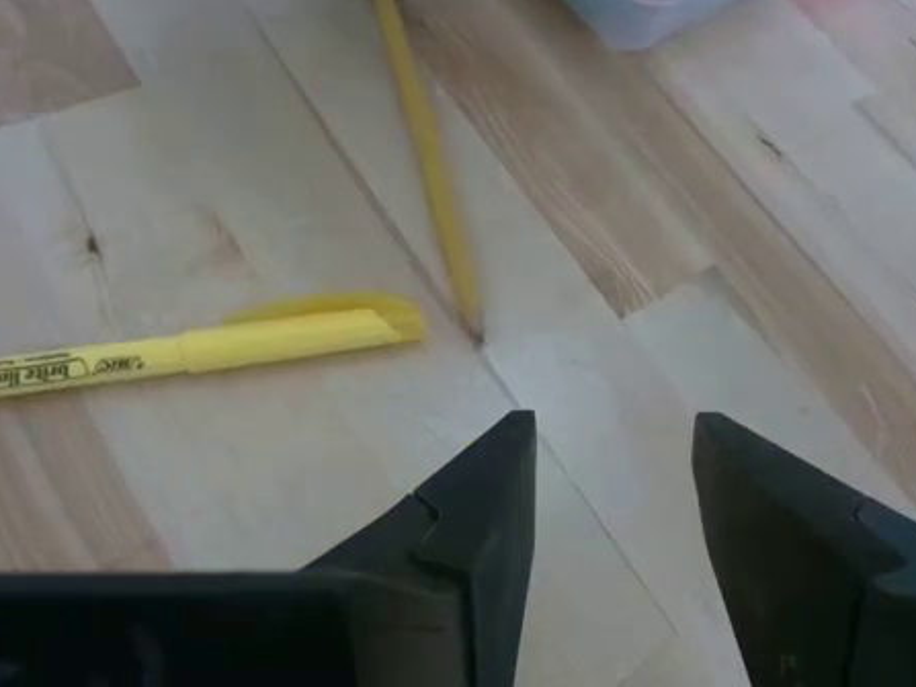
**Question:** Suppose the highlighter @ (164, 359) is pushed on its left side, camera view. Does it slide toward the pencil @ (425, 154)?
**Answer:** yes

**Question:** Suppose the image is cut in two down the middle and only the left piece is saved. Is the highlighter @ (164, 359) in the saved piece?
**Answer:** yes

